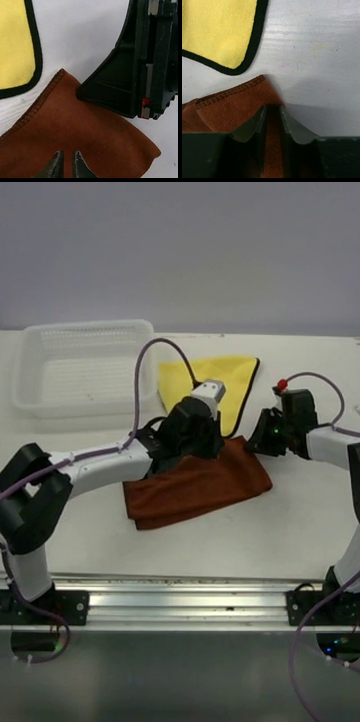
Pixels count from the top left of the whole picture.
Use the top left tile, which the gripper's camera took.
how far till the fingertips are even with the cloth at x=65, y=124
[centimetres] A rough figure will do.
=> 7
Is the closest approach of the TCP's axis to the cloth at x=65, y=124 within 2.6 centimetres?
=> no
